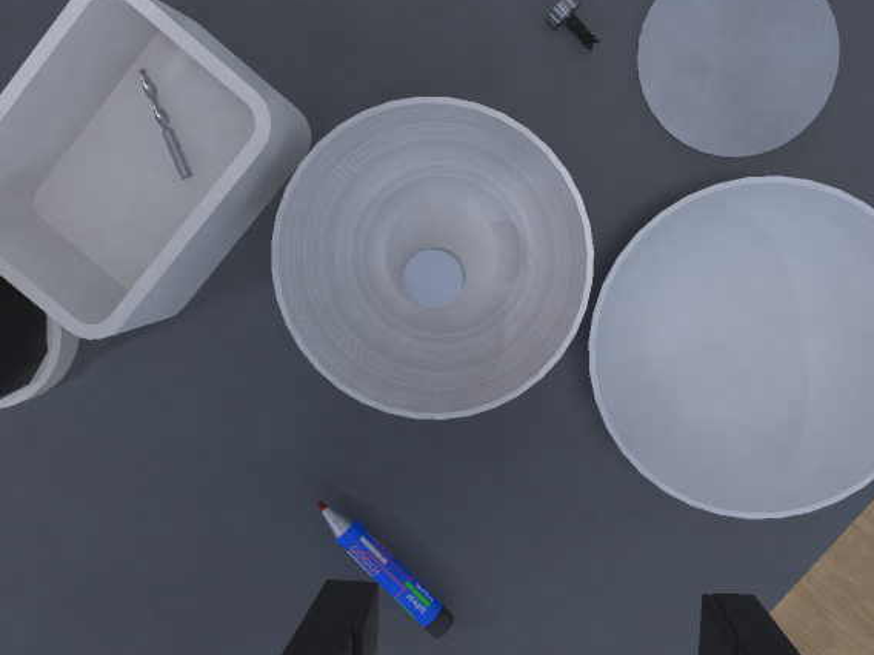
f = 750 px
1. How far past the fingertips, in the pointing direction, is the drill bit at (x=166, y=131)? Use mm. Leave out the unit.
265
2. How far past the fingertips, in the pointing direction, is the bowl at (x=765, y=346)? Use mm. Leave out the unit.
261
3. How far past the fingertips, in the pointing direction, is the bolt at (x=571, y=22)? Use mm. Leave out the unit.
256
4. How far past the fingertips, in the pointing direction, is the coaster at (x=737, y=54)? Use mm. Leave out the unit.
262
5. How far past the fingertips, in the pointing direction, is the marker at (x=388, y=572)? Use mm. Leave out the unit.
256
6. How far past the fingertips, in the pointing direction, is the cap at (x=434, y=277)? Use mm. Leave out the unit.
245
